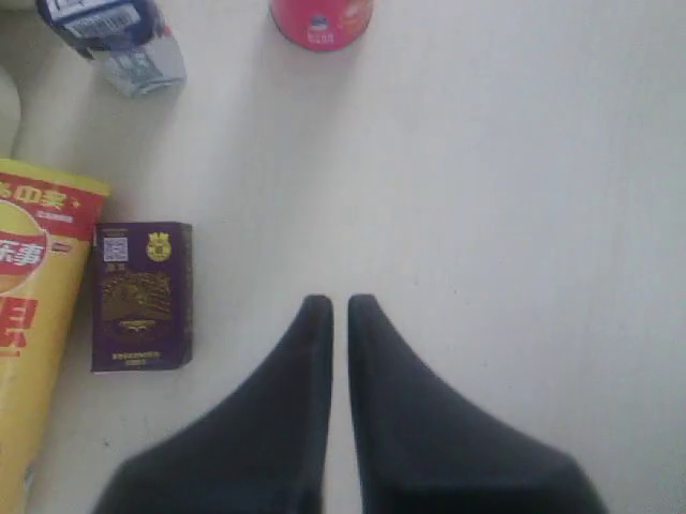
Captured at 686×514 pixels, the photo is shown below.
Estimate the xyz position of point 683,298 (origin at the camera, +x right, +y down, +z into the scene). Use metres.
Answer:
(0.219, 0.042, 0.341)

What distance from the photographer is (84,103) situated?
1.120ft

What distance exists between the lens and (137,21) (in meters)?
0.262

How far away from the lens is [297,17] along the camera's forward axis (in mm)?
309

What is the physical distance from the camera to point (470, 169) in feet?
1.123

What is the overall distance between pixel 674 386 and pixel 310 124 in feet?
0.930

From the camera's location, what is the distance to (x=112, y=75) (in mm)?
308

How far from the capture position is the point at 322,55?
34.5cm

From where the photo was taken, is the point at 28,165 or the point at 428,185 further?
the point at 428,185

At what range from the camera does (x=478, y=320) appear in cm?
33.4

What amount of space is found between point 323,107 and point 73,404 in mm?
240

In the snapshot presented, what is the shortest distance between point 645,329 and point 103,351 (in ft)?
1.075

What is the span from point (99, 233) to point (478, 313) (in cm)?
23.1

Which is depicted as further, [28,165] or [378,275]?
[378,275]

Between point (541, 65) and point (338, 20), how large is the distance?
0.143 meters

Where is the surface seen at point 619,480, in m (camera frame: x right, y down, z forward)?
(0.171, 0.153, 0.329)

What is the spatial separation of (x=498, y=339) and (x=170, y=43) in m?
0.264

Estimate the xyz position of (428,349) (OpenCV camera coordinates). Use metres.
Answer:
(0.054, 0.073, 0.331)

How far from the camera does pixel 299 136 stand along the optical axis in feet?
1.114

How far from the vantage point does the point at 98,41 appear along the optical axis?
0.878 ft
